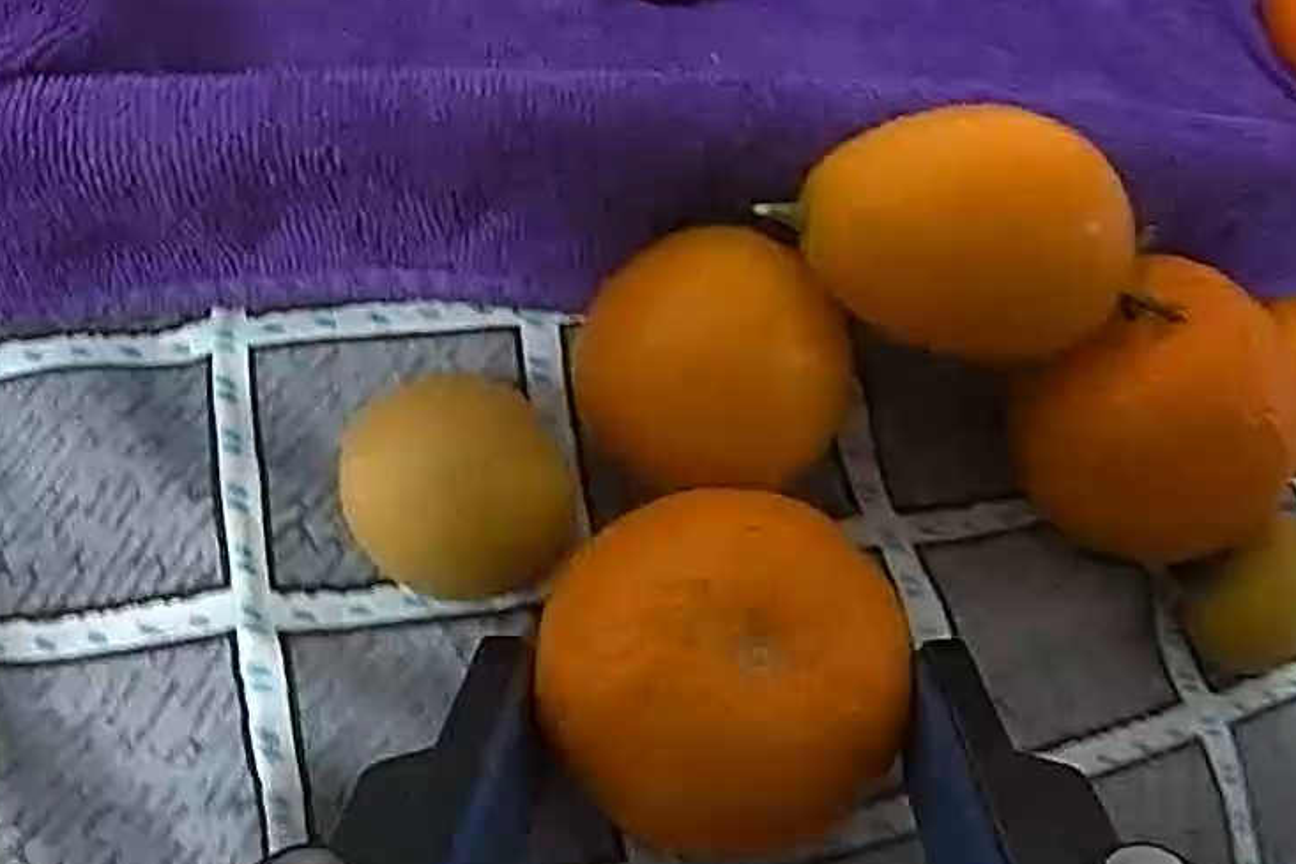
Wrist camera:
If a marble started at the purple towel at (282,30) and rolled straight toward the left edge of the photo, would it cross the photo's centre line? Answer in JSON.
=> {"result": "no"}
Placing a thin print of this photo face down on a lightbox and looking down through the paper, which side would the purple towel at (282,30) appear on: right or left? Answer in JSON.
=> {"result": "right"}
